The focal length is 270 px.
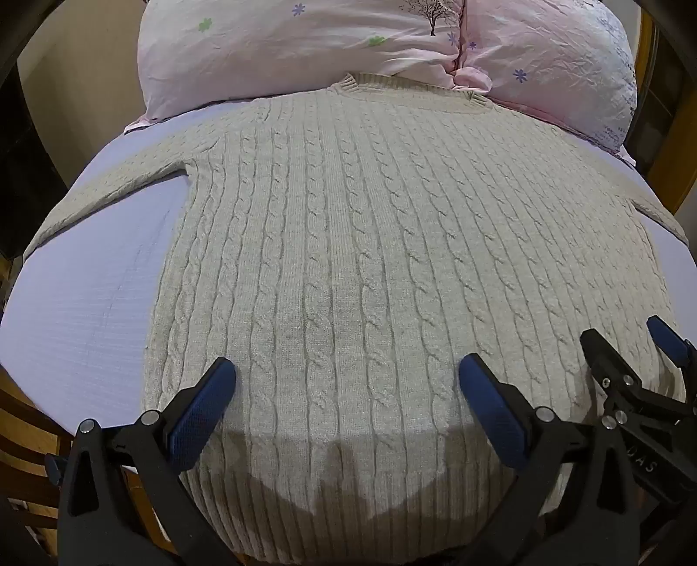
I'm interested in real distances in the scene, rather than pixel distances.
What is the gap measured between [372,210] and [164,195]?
7.33 inches

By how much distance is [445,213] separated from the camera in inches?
6.37

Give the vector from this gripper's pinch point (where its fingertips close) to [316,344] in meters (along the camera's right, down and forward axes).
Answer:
(-0.013, -0.009, -0.014)

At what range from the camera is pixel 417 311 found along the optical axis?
125 millimetres

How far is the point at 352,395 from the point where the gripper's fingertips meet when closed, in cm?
2.8

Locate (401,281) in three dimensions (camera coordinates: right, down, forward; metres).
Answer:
(0.027, -0.002, 0.134)

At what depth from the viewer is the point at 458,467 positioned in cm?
8.5

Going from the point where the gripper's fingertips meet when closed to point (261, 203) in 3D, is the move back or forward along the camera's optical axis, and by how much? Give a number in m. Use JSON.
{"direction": "forward", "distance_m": 0.038}

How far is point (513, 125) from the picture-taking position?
26.8cm

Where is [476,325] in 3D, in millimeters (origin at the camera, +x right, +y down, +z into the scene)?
(63, 19, 119)

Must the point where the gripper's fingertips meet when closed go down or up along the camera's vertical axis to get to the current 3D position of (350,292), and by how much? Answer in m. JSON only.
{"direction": "up", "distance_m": 0.031}

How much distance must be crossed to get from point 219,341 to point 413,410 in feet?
0.304

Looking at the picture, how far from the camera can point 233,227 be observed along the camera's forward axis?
157 millimetres

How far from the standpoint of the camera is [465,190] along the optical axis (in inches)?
6.95

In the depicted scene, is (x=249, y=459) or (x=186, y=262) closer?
(x=249, y=459)

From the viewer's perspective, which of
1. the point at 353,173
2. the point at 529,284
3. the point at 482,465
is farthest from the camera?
the point at 353,173

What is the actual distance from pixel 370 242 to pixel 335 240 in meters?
0.019

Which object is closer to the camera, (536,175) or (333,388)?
(333,388)

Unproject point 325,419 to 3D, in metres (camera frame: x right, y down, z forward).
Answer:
(-0.009, 0.054, 0.099)

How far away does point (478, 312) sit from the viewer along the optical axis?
0.123m

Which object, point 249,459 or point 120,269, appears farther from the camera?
point 120,269

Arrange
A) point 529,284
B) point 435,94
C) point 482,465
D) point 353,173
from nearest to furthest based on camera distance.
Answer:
point 482,465, point 529,284, point 353,173, point 435,94

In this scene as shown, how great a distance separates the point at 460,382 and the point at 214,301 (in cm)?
12.5

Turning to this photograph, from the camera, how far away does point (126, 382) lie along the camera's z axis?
10.5 centimetres

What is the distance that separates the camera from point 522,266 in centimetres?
13.8

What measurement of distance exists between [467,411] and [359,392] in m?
0.048

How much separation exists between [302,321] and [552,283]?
0.482 feet
